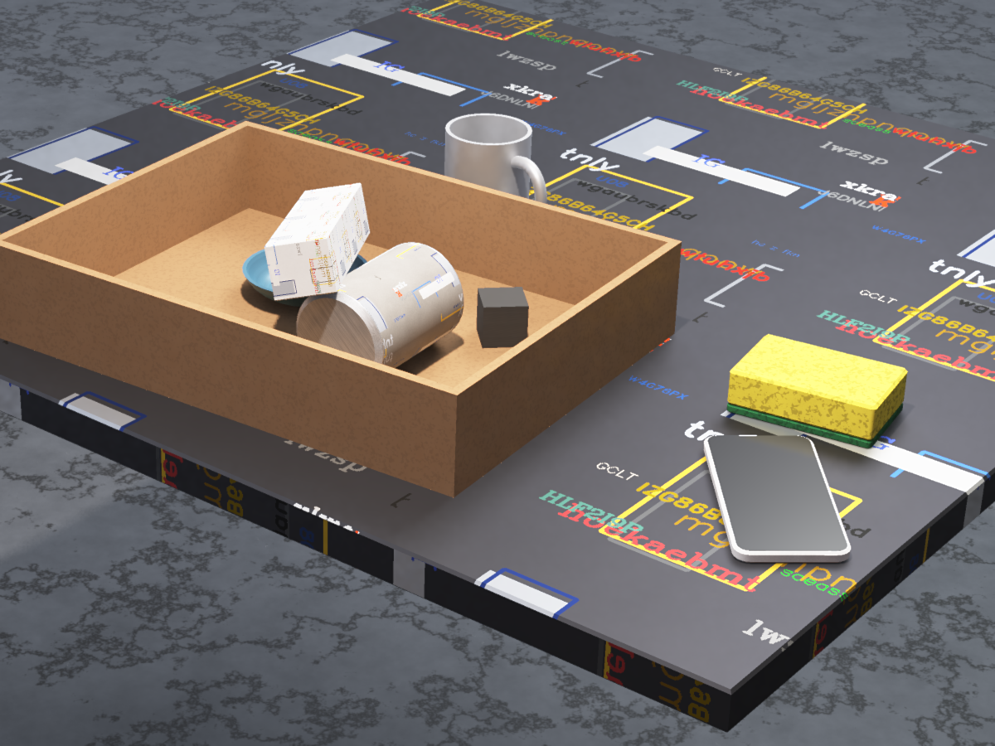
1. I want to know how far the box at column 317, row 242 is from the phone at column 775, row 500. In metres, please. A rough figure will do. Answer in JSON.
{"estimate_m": 0.4}
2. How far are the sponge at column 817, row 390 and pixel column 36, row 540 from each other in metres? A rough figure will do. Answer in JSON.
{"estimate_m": 1.5}
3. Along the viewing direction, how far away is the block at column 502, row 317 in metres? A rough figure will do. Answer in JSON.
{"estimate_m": 1.7}
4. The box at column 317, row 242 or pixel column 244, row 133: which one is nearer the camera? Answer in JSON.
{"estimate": "box at column 317, row 242"}
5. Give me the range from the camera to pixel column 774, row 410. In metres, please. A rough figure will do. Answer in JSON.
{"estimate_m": 1.6}
